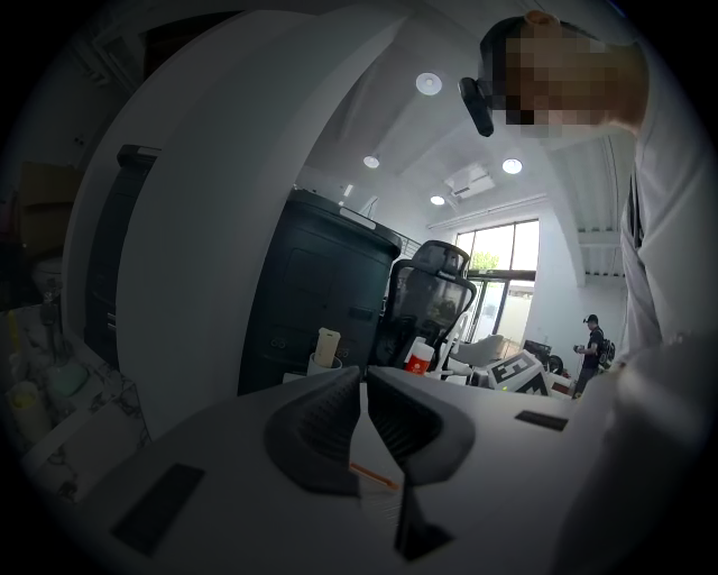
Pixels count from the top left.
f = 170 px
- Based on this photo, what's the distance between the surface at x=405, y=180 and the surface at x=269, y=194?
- 658.0 cm
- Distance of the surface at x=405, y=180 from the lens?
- 543.4 cm
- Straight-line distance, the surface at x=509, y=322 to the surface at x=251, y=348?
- 577.8 cm
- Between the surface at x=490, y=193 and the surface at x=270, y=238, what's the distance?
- 646.3 cm
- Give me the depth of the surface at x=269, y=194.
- 28.0 cm
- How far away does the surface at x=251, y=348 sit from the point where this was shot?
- 46.6 cm
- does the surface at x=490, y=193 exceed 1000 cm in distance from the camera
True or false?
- False
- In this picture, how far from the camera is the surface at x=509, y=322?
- 381.1 cm
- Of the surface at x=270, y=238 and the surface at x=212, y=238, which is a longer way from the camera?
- The surface at x=270, y=238
